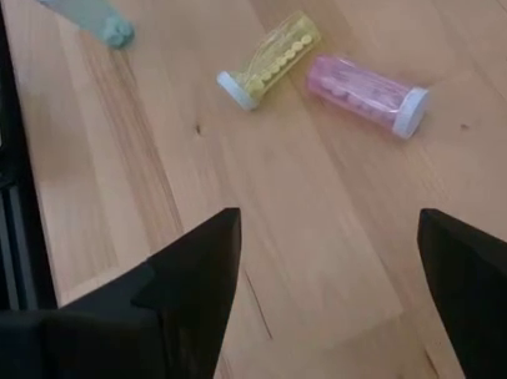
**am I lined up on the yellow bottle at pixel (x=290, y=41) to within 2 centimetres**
no

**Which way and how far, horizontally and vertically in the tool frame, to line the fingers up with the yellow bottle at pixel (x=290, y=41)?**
1.6 centimetres to the left, 3.4 centimetres up

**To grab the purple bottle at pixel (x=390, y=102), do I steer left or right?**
right

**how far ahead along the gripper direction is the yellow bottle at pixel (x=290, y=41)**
around 15.7 centimetres

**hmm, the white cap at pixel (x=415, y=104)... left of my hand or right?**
right

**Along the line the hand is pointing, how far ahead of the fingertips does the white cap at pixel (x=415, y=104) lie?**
around 9.8 centimetres

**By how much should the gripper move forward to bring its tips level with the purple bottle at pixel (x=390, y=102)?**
around 10.5 centimetres

